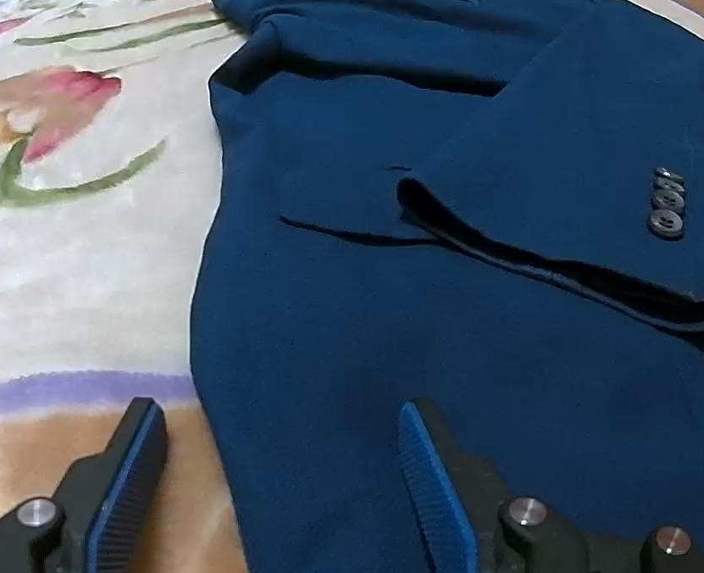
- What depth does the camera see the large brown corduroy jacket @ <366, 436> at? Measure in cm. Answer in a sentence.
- This image doesn't seem to have a large brown corduroy jacket in it.
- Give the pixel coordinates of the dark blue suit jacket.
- <503, 358>
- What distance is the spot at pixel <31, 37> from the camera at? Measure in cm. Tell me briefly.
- Looks like 40.2 cm.
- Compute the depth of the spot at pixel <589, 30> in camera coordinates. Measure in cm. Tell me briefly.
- 37.6 cm or so.
